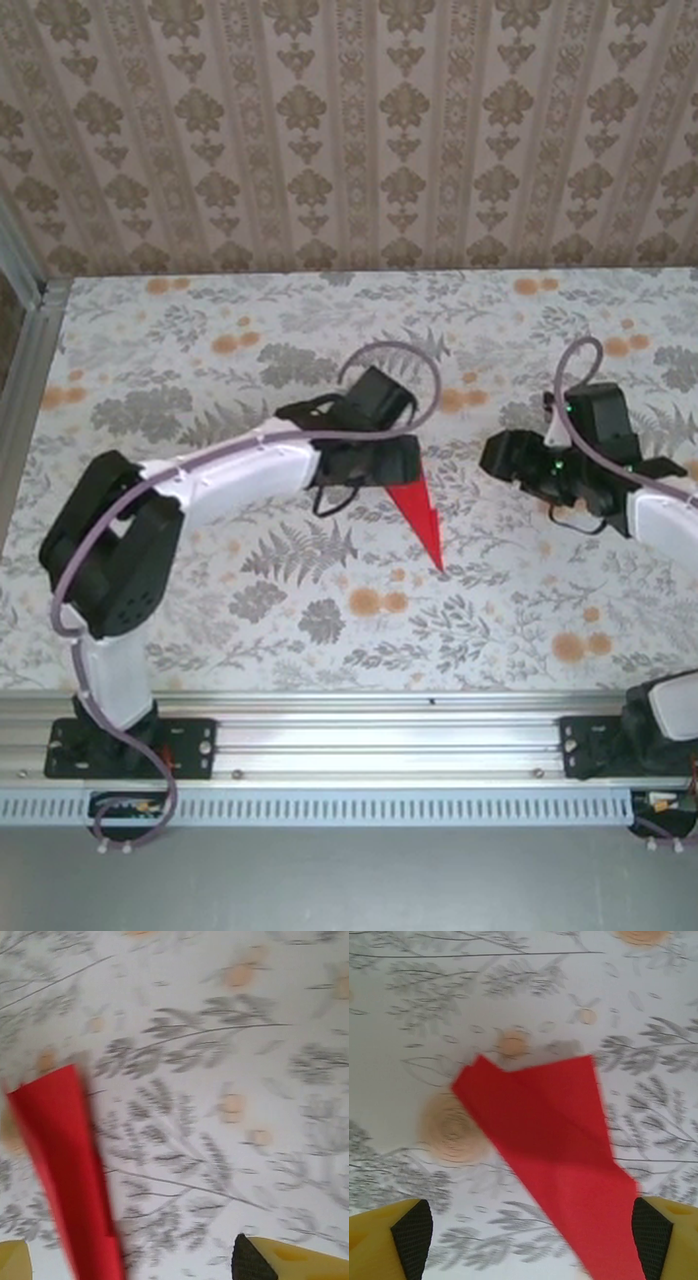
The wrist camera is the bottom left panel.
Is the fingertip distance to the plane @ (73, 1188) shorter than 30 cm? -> Yep
